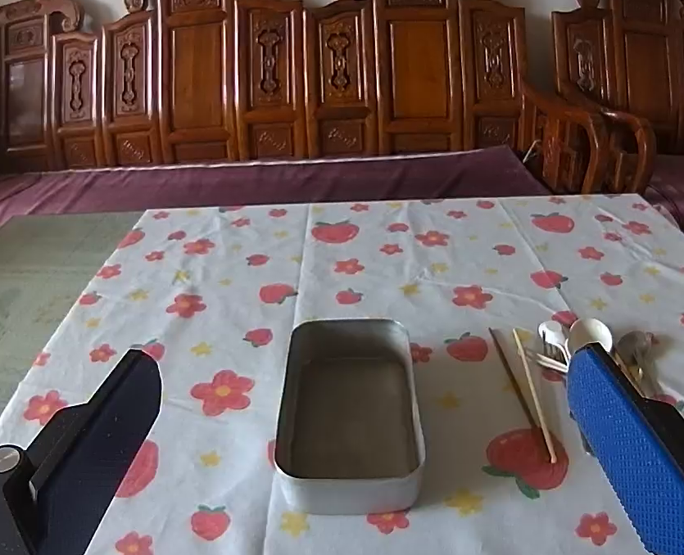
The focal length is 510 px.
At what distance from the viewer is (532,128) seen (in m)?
1.405

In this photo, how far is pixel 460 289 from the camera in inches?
26.79

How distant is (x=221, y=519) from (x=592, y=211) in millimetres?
813

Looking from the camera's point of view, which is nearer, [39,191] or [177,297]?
[177,297]

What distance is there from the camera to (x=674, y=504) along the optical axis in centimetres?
6.5

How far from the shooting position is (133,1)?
54.73 inches

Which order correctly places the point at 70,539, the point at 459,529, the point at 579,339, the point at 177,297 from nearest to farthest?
1. the point at 70,539
2. the point at 459,529
3. the point at 579,339
4. the point at 177,297

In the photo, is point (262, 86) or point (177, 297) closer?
point (177, 297)

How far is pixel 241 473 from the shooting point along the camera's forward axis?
438 millimetres

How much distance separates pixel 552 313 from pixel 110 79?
154.7 cm

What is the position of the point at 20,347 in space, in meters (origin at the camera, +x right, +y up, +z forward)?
(-0.440, -0.110, 0.589)

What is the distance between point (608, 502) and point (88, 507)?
436 millimetres

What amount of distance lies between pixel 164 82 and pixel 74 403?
1.277 meters

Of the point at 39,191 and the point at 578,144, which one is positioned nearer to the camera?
the point at 578,144

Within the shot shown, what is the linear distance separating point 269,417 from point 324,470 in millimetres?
89

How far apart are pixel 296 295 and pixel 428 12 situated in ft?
3.707

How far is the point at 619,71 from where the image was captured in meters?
1.386

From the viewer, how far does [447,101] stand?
1.464m

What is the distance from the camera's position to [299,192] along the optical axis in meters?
1.285

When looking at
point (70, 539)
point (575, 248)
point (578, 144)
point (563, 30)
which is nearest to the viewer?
point (70, 539)

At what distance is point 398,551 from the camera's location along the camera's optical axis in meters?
0.364

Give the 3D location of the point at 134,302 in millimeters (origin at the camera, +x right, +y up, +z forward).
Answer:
(-298, -42, 684)

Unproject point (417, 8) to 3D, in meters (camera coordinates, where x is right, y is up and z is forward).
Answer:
(0.229, 0.820, 1.376)
